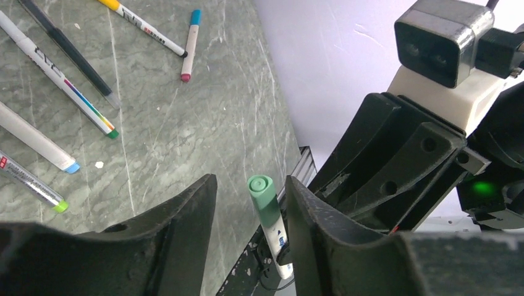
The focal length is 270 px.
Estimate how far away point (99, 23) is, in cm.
26.6
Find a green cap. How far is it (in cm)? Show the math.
Pixel: (261, 186)
Edges: (253, 203), (276, 196)
Span in pixels = sqrt((276 - 253)**2 + (203 - 196)**2) = 24 px
True span ~ 1.2 cm
Distance = focal length * true span / span in pixels = 270 * 1.2 / 24 = 13.5 cm
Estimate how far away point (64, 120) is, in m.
0.226
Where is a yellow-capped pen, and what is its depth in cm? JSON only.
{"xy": [133, 21], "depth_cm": 29.4}
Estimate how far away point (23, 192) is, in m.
0.196
